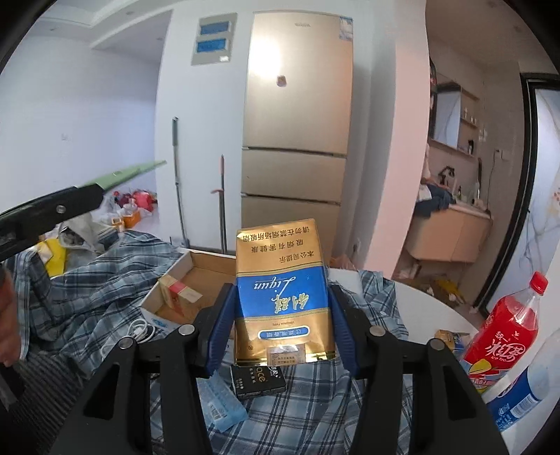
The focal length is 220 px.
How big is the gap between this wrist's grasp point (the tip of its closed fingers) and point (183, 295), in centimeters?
22.8

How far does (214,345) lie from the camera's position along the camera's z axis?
0.073 meters

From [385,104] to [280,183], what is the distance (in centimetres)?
82.7

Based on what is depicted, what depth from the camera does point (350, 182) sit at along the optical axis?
154.5cm

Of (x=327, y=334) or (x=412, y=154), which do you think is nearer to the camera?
(x=327, y=334)

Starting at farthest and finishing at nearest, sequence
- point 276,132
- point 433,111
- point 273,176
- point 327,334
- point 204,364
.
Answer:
point 433,111 → point 273,176 → point 276,132 → point 327,334 → point 204,364

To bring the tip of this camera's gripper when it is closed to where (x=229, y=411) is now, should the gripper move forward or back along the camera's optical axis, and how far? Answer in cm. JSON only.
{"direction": "forward", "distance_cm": 4.2}

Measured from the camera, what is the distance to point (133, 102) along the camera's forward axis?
219.1 cm

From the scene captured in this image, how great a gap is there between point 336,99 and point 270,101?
322 mm

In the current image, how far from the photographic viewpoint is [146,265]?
422 mm

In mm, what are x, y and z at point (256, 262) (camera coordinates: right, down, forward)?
(-13, 17, 125)

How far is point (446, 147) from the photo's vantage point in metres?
1.253

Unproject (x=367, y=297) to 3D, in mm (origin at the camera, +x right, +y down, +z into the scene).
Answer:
(179, 130, 397)

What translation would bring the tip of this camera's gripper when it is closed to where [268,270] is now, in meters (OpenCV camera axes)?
(-0.007, -0.016, -0.008)

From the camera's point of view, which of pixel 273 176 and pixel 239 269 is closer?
pixel 239 269

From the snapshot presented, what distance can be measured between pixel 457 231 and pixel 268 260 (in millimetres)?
1576

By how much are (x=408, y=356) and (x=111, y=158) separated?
333.1cm

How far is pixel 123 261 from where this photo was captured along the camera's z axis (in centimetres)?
39.9

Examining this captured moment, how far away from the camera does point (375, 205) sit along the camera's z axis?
1.198 m

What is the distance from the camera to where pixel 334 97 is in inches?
33.84

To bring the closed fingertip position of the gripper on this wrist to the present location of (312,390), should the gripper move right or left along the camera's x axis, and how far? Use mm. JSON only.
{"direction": "right", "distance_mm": 42}

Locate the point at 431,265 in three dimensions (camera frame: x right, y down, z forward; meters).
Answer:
(1.488, 0.313, 1.695)

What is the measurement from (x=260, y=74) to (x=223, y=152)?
76.7 cm

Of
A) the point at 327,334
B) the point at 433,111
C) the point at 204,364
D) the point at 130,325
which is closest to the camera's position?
the point at 204,364

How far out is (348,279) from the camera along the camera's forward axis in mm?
472

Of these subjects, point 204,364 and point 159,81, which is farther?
point 159,81

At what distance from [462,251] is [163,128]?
254.7cm
